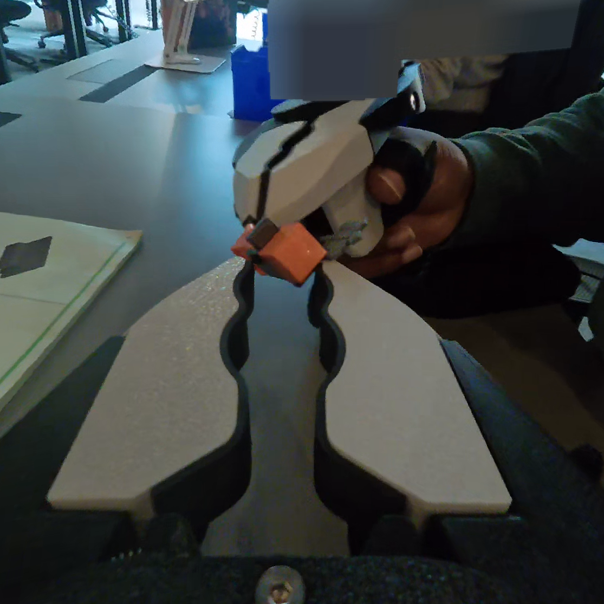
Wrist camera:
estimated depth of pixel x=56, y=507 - 6cm.
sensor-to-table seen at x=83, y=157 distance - 46cm.
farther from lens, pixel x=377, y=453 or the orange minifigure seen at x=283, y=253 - The orange minifigure seen at x=283, y=253.
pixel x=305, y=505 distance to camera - 19cm.
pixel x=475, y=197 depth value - 28cm.
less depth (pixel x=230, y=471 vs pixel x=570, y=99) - Pixel x=230, y=471.
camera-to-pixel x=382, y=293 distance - 11cm.
